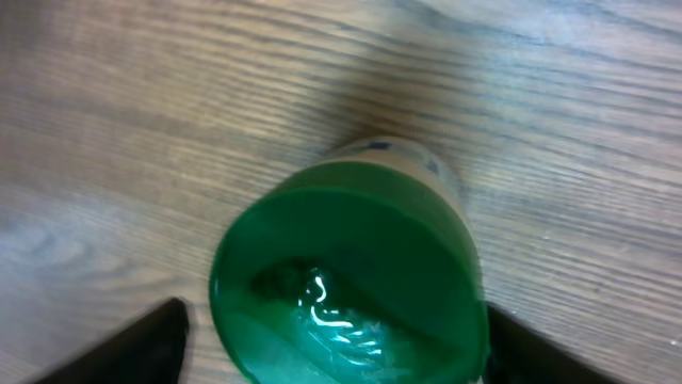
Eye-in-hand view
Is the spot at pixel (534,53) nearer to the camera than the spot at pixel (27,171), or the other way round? spot at pixel (534,53)
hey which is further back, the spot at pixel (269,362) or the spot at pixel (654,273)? spot at pixel (654,273)
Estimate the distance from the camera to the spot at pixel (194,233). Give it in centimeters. 18.9
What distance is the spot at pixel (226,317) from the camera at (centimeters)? 7.9
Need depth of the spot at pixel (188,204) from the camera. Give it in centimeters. 18.6
